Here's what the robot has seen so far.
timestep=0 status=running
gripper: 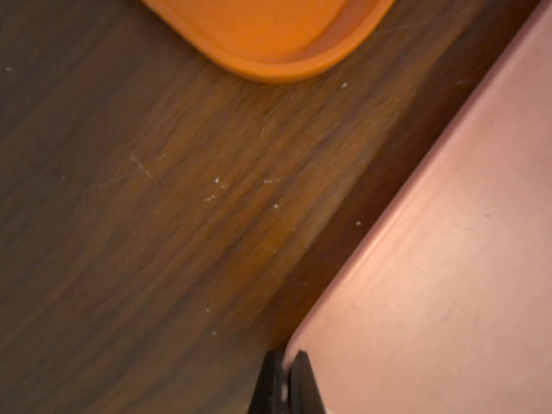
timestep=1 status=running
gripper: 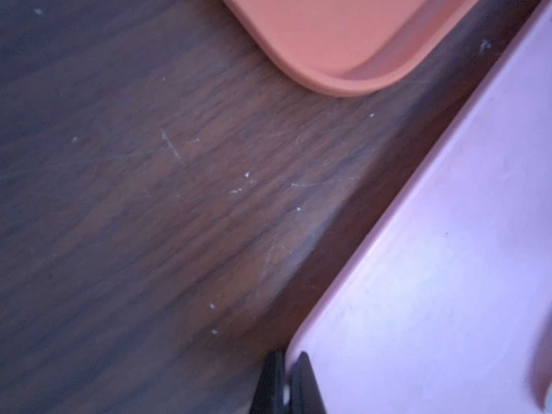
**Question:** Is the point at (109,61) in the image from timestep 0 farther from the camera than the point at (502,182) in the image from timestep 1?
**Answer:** No.

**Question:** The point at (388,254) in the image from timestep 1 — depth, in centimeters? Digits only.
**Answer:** 9

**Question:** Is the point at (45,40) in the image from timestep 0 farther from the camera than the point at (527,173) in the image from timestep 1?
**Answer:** No.

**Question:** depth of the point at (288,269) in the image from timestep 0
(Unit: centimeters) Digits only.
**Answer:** 9

